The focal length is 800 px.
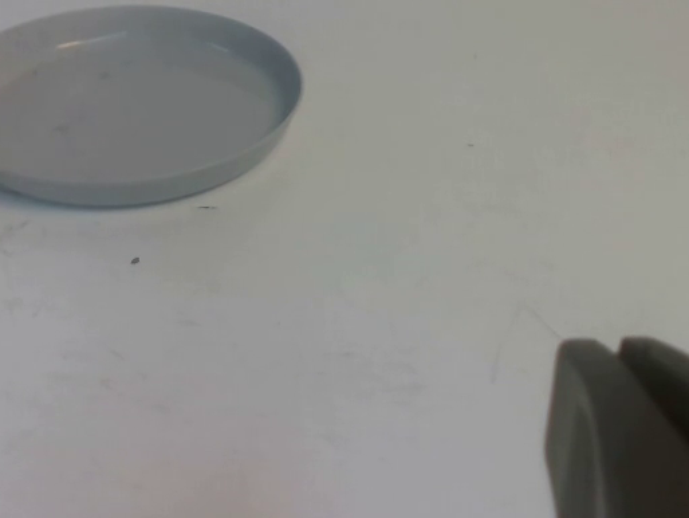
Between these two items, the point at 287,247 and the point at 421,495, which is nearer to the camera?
the point at 421,495

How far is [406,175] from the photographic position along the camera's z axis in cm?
36.4

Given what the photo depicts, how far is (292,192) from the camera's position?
34.9 centimetres

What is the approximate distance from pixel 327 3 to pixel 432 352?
28.1 centimetres

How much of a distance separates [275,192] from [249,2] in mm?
189

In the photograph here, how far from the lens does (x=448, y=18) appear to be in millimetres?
483

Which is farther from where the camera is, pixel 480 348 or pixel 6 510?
pixel 480 348

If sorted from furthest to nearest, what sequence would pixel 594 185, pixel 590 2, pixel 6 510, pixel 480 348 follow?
pixel 590 2 > pixel 594 185 > pixel 480 348 > pixel 6 510

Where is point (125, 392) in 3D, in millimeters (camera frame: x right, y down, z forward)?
(-72, 44, 262)

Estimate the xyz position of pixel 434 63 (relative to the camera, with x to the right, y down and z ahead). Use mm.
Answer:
(49, -106, 441)

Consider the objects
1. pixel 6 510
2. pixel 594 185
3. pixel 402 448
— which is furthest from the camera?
pixel 594 185

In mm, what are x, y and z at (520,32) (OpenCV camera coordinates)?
(102, -131, 475)

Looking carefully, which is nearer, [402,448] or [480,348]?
[402,448]

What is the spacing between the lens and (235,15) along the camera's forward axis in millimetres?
470

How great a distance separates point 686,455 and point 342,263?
23.4cm

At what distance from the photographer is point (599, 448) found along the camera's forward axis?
8.7 centimetres

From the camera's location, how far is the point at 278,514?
0.23 m

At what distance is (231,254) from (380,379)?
82mm

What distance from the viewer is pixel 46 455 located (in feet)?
0.80

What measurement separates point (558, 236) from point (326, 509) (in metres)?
0.16

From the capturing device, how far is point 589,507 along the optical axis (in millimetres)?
76

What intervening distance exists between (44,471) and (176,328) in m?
0.07

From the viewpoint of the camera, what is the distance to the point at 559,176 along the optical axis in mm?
371
